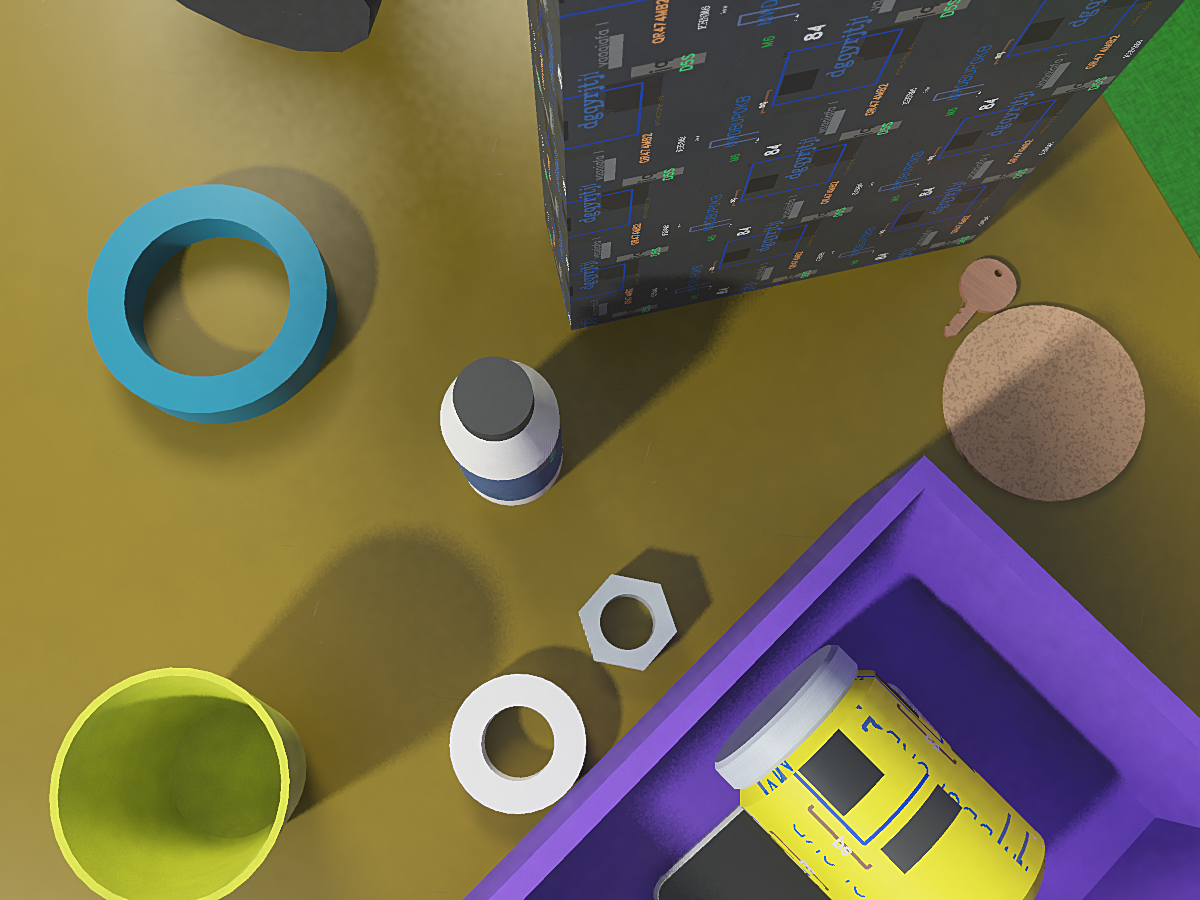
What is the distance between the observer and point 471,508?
22.44 inches

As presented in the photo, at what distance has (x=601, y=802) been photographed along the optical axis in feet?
1.41

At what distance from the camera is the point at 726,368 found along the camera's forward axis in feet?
1.92

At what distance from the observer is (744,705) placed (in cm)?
55.2

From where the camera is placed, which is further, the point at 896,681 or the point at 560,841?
the point at 896,681

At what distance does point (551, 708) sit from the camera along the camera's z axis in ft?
1.75

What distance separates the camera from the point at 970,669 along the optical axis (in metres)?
0.56

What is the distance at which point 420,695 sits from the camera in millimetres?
554

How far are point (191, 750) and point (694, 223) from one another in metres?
0.32

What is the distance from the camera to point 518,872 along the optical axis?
42.6 cm

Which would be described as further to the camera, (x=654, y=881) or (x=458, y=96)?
(x=458, y=96)

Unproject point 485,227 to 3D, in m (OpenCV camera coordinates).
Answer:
(-0.056, -0.108, 0.596)

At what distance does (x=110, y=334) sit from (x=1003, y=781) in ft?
1.48

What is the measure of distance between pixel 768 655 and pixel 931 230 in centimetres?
20.8

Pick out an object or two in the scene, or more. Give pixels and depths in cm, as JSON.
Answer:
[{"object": "key", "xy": [982, 291], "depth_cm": 58.9}, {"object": "bottle", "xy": [503, 430], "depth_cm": 45.2}]

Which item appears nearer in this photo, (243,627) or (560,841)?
(560,841)

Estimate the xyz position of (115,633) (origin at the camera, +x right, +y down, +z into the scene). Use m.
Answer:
(-0.221, 0.084, 0.557)

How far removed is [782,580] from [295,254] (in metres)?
0.27
